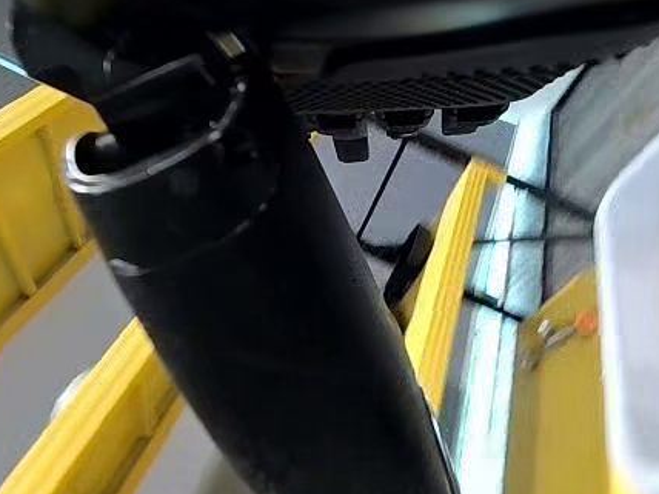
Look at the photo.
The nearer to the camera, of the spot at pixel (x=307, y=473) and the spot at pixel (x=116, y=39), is the spot at pixel (x=116, y=39).
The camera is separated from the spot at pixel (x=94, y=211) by 5.6 cm.
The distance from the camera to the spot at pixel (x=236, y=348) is 6.3 cm.
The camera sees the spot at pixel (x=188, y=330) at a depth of 6.2 cm.
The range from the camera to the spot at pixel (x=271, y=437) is 7.0 cm.
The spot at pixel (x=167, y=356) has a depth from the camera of 6.6 cm.
